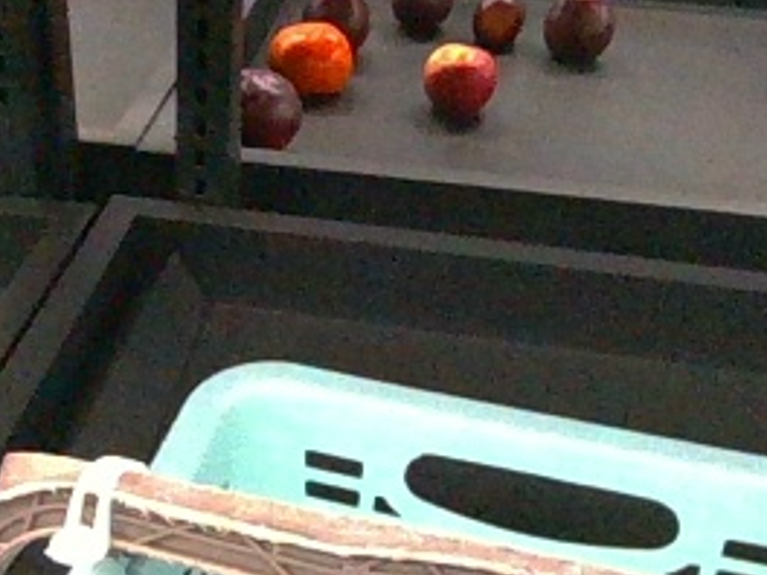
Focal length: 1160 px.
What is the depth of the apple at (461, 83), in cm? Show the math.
Actual span: about 8.2 cm
Endpoints: (461, 45), (461, 123)
Span in pixels = 123 - 45 = 78 px
Distance from the camera = focal length * actual span / span in pixels = 1160 * 8.2 / 78 = 121.9 cm
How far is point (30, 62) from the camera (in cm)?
83.8
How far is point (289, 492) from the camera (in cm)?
50.4
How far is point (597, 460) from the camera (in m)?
0.432
